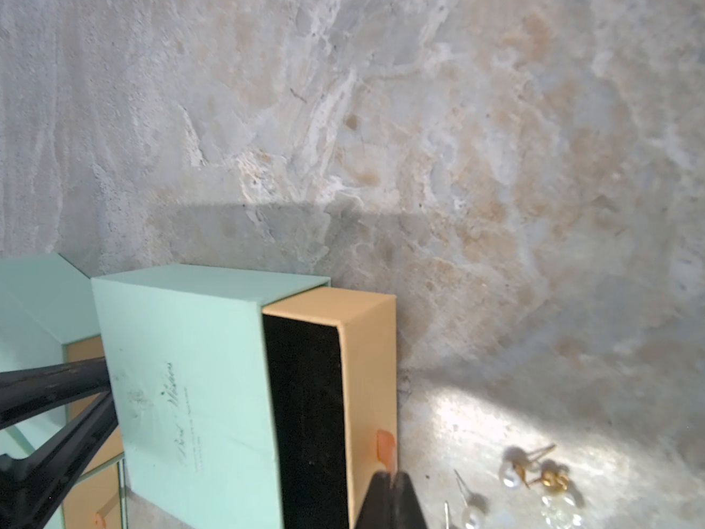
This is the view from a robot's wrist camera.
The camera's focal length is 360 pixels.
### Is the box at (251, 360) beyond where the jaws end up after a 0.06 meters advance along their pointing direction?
no

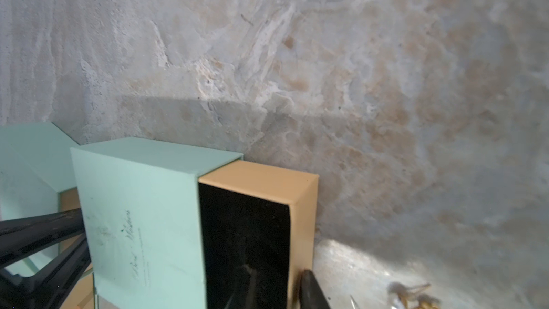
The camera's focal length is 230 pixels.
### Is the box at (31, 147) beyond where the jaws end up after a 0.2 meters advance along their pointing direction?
no

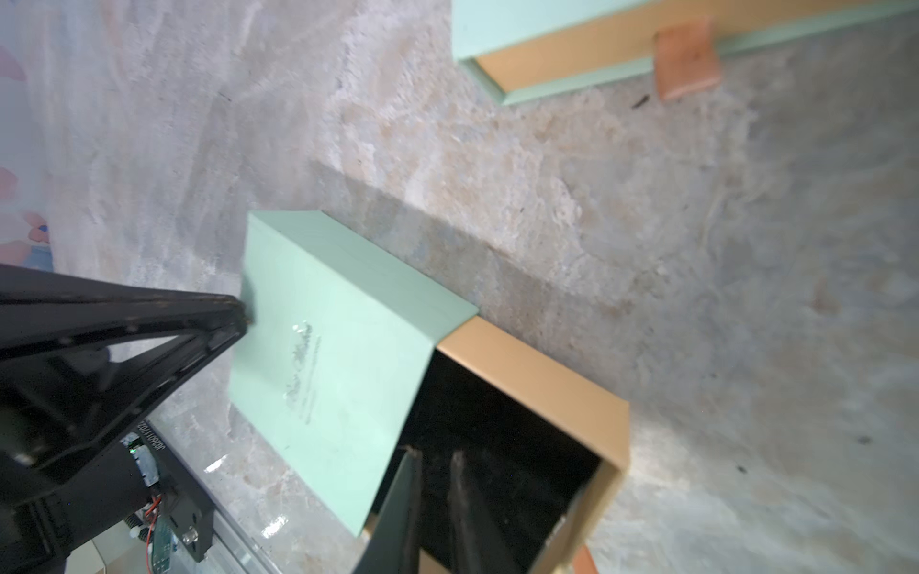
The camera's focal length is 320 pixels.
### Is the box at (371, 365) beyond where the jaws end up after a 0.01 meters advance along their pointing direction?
yes

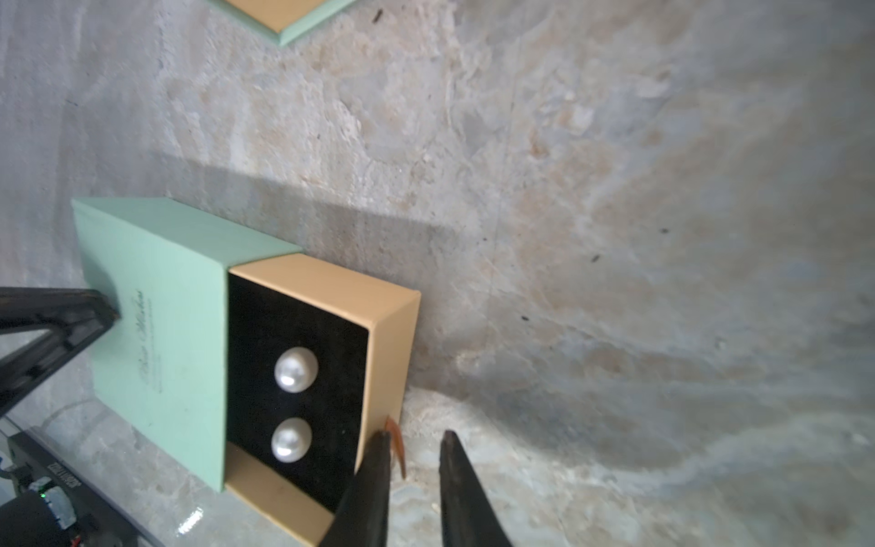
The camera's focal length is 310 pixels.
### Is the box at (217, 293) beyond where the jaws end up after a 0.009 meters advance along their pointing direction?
yes

